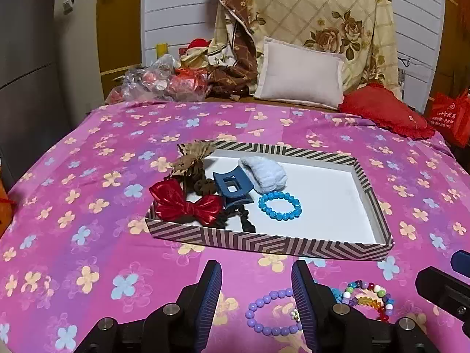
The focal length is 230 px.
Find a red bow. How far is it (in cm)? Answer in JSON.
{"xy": [186, 206], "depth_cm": 29.6}
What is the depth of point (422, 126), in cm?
67.6
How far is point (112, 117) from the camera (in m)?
0.594
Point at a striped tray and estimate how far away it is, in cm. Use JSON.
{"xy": [268, 241], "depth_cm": 26.5}
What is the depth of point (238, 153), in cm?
43.8
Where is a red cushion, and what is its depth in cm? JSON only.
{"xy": [385, 111], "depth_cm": 72.3}
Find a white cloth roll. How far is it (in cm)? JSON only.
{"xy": [264, 175], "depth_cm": 35.6}
